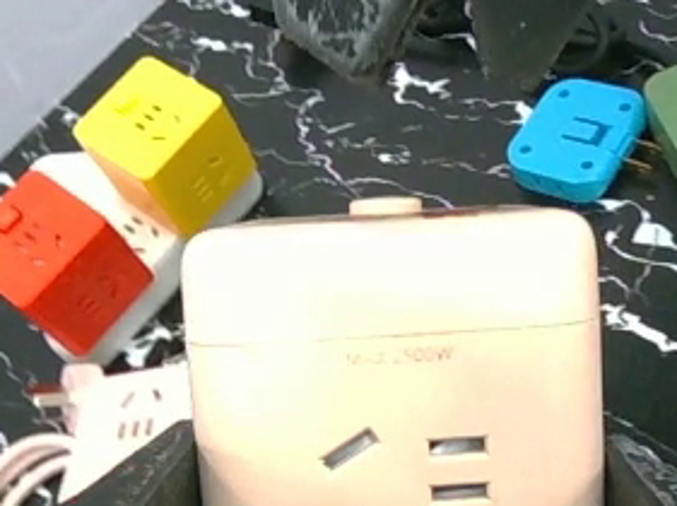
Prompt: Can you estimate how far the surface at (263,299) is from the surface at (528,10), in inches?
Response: Around 3.7 in, point to point.

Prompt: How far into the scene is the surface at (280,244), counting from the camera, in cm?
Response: That's 12.2 cm.

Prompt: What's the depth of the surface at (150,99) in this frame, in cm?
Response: 49.4 cm.

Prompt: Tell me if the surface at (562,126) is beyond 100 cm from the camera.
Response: no

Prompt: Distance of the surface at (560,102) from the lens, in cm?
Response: Approximately 48.8 cm.

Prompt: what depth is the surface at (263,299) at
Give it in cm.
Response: About 12.2 cm from the camera.

